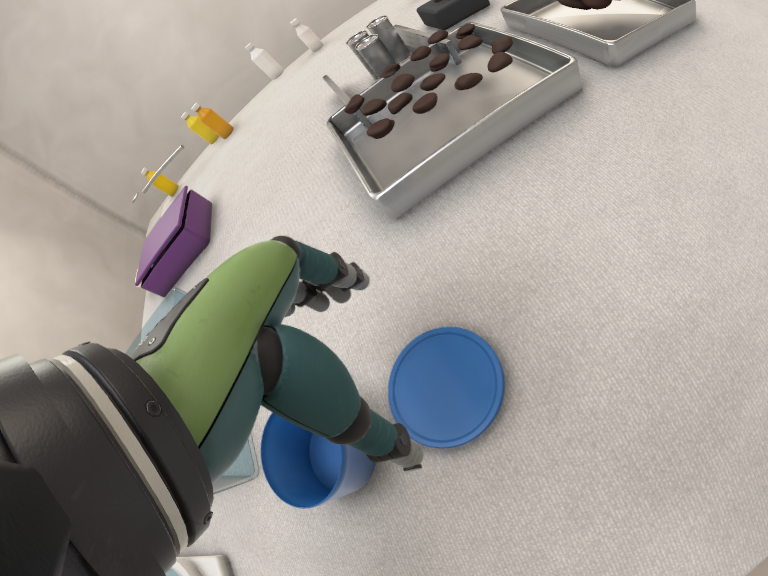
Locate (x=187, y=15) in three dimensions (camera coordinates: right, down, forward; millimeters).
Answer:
(-1074, -1489, 1131)

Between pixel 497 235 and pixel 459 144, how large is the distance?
0.345 ft

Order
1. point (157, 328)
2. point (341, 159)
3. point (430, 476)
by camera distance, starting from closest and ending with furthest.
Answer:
1. point (157, 328)
2. point (430, 476)
3. point (341, 159)

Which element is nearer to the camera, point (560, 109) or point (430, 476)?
point (430, 476)

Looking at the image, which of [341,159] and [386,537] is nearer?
[386,537]

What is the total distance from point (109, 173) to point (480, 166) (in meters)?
2.403

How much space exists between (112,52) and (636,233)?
91.54 inches

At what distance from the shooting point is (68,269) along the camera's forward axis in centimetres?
129.9

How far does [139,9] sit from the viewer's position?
3.152 feet

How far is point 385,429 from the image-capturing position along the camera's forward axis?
132mm

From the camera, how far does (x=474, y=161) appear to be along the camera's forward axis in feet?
1.117

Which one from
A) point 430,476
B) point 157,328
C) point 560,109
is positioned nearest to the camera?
point 157,328

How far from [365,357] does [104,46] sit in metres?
2.213

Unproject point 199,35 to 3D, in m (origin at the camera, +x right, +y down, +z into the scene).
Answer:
(-1.031, -1.411, 1.255)

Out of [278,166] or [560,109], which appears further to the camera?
[278,166]

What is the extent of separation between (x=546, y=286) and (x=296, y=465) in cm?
28.9

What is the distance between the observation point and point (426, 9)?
1.598 ft

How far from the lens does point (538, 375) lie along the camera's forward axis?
0.232 m

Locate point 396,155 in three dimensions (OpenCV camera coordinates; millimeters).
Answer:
(16, -174, 409)

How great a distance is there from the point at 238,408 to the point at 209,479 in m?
0.020

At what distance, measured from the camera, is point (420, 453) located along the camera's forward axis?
153 mm

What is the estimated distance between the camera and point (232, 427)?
0.071 m

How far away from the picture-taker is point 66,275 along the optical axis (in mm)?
1271
